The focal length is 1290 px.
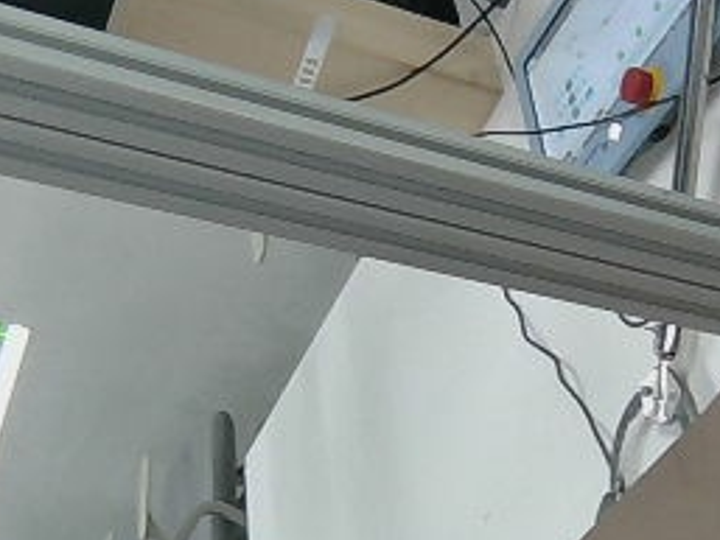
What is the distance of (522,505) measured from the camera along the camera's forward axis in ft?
3.769

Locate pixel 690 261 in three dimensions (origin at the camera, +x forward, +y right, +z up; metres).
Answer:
(0.612, 0.158, 0.004)

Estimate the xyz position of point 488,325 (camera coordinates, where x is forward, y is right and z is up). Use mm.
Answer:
(1279, 128, -55)

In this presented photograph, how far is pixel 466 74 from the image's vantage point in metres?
1.345

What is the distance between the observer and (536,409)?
1156 millimetres

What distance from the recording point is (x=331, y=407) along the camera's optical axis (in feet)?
5.397

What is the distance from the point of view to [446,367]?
53.14 inches

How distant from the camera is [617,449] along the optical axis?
39.54 inches

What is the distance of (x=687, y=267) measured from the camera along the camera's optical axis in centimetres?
61.5

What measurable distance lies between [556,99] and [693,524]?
1.736ft

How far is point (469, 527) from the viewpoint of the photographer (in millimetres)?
1233

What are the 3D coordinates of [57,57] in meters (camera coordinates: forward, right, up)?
(0.500, -0.112, 0.079)

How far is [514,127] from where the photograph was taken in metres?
1.307
